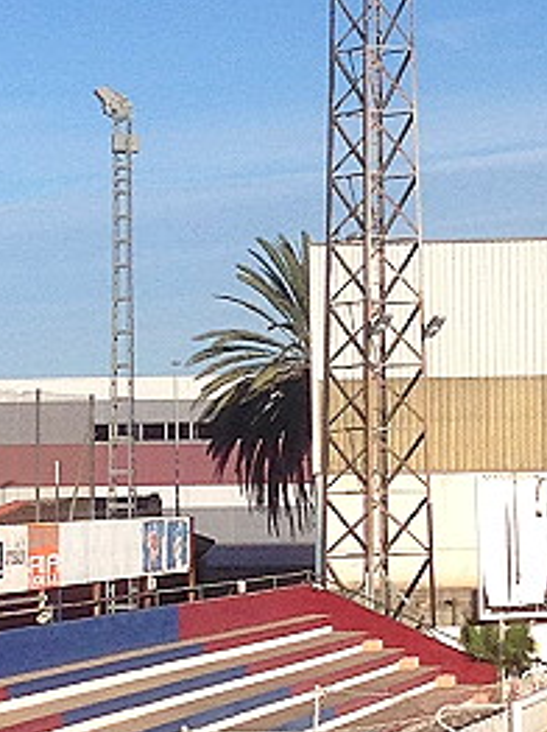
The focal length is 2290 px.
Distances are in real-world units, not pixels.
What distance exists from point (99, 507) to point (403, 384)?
980 centimetres

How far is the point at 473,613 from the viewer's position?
209 ft

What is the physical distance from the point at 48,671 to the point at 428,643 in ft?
59.7

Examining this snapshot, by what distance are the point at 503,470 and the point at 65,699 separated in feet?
118

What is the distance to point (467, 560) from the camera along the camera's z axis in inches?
2650

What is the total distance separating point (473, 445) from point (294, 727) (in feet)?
110

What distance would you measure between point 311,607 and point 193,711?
15569mm

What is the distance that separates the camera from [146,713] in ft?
110

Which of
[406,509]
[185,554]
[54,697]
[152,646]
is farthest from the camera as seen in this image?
[406,509]

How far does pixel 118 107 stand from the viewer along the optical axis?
6737 centimetres

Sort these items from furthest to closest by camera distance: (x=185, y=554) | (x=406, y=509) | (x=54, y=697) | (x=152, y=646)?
1. (x=406, y=509)
2. (x=185, y=554)
3. (x=152, y=646)
4. (x=54, y=697)

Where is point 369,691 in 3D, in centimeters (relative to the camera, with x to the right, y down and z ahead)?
(178, 602, 4227)

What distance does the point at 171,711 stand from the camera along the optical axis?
34275 mm

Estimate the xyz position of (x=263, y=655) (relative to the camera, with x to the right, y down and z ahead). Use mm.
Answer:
(-184, 5427, 42977)

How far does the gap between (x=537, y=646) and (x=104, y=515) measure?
13286 mm

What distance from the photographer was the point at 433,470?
67636mm

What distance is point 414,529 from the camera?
67502 mm

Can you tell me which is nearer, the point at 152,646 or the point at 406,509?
the point at 152,646

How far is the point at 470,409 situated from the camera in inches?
2665

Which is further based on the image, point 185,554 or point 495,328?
point 495,328

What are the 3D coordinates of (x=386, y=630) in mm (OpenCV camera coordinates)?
(2507, 5854, 50687)

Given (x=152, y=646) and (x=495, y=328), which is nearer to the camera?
(x=152, y=646)

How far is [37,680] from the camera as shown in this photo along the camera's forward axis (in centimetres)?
3273
